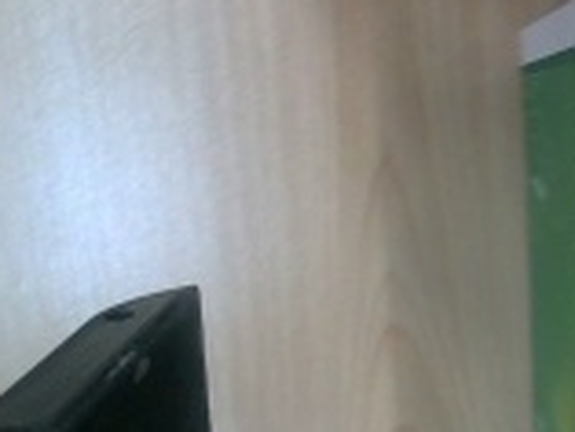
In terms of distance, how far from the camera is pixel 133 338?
0.084 meters

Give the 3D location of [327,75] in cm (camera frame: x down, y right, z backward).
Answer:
(-3.6, 1.1, -21.4)

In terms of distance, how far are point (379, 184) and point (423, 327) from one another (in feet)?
0.137

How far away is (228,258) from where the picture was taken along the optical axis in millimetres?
221

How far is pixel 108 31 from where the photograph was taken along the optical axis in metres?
0.216

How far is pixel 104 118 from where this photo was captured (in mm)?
219

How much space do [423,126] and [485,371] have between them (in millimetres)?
71

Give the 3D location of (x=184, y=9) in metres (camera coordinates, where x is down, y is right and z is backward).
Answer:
(-0.051, -0.024, -0.215)

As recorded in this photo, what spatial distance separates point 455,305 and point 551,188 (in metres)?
0.047

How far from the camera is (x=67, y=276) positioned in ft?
0.734

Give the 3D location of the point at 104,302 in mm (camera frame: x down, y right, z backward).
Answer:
(24, -48, -224)

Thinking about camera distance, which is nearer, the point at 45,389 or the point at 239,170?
the point at 45,389

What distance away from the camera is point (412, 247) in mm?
217

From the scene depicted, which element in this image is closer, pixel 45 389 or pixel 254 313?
pixel 45 389

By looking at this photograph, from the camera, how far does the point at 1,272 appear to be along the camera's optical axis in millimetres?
225

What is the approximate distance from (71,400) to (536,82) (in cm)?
15.7

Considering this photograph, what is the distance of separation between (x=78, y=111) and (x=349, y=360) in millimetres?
96

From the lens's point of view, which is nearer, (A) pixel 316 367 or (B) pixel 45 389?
(B) pixel 45 389

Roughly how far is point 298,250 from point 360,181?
2.5 cm

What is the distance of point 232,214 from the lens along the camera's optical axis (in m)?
0.219

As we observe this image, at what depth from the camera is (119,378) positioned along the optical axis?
79 millimetres
